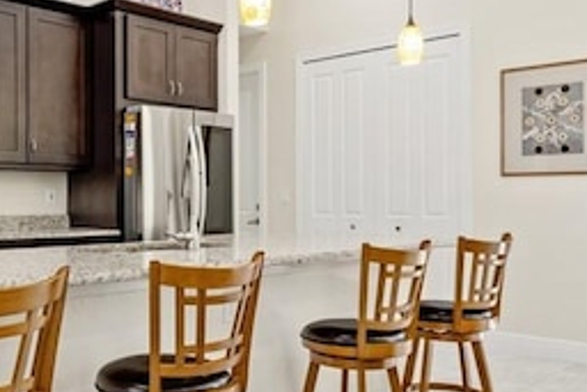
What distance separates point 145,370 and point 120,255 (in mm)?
604

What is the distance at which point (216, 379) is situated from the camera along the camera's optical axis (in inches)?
79.1

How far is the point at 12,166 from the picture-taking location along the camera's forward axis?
4.26 meters

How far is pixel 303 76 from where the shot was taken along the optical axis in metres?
6.38

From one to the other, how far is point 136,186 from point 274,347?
6.38ft

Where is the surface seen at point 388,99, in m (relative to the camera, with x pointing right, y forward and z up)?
(0.73, 5.90, 0.79)

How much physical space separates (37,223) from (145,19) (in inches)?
64.5

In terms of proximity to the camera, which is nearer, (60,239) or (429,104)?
(60,239)

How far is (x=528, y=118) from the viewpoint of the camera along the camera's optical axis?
528 cm

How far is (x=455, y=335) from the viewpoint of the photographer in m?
3.30

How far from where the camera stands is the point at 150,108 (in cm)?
463

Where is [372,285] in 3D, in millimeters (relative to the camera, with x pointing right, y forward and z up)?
(342, 3344, -419)

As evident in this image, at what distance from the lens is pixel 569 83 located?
5.10m

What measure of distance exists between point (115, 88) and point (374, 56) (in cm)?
235

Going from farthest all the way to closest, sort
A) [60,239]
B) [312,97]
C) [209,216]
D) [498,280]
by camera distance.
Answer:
[312,97] → [209,216] → [60,239] → [498,280]

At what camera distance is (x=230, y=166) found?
527cm

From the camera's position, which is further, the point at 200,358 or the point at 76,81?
the point at 76,81

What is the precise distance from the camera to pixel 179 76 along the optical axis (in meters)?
5.03

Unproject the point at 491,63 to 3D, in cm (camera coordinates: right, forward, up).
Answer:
(139, 543, 97)

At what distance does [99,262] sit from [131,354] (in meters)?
0.36

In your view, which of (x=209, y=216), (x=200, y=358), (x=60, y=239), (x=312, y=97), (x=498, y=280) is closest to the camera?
(x=200, y=358)

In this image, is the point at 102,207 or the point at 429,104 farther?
the point at 429,104

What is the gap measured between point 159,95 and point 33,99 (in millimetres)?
906
